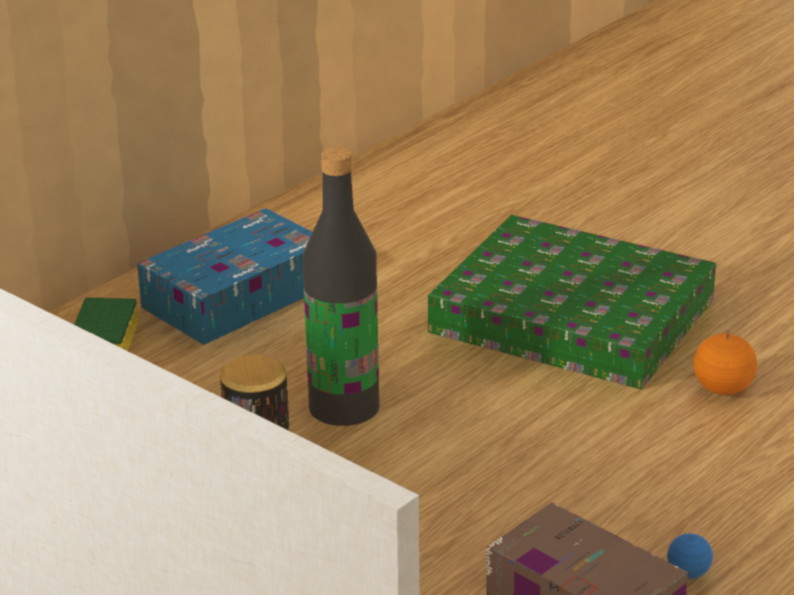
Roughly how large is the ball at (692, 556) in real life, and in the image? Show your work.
Actual size ≈ 4.1 cm
Endpoints: (674, 540), (708, 569)
Size in pixels = sqrt((708 - 674)^2 + (569 - 540)^2) = 45 px
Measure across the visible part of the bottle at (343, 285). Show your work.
Actual size ≈ 7.4 cm
Endpoints: (304, 287), (376, 285)
Size in pixels = sqrt((376 - 304)^2 + (287 - 285)^2) = 72 px
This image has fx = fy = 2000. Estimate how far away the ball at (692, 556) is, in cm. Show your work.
Distance from the camera = focal length * actual size / size in pixels = 2000 * 4.1 / 45 = 182.2 cm
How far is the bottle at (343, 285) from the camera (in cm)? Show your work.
Distance from the camera = focal length * actual size / size in pixels = 2000 * 7.4 / 72 = 205.6 cm
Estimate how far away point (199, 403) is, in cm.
128.9
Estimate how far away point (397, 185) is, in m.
2.588
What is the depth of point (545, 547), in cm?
182.5
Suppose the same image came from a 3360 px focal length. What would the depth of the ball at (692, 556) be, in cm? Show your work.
Distance from the camera = focal length * actual size / size in pixels = 3360 * 4.1 / 45 = 306.1 cm
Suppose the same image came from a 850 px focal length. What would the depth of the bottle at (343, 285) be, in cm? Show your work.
Distance from the camera = focal length * actual size / size in pixels = 850 * 7.4 / 72 = 87.4 cm
